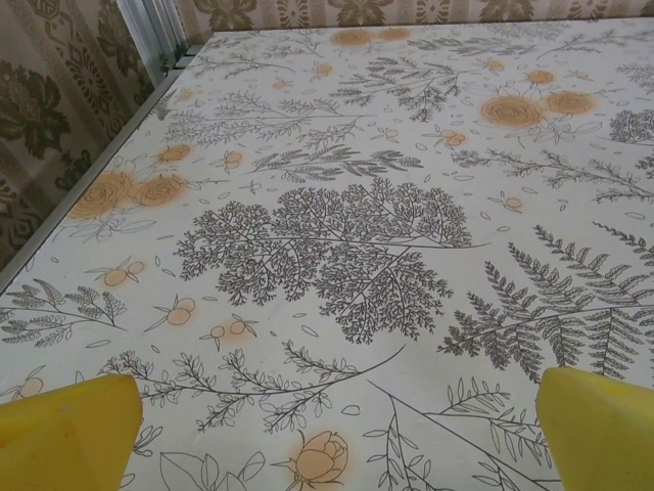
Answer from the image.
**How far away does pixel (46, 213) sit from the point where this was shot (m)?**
0.319

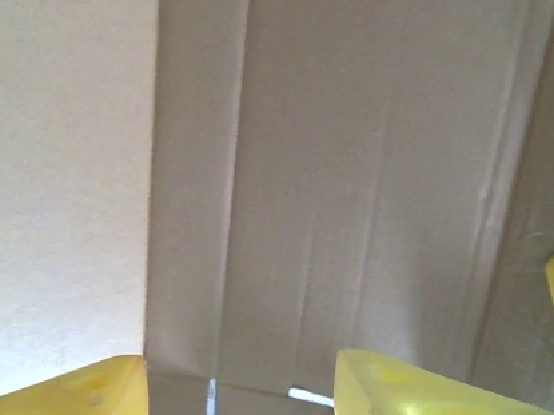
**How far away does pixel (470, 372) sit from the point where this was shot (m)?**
0.318

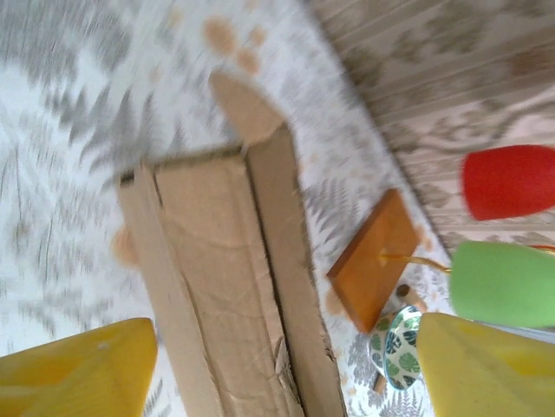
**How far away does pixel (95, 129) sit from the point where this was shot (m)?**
0.286

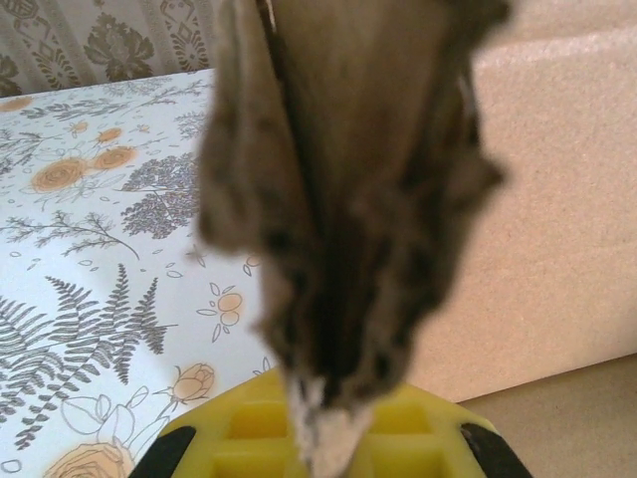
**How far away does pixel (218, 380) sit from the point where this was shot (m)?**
0.177

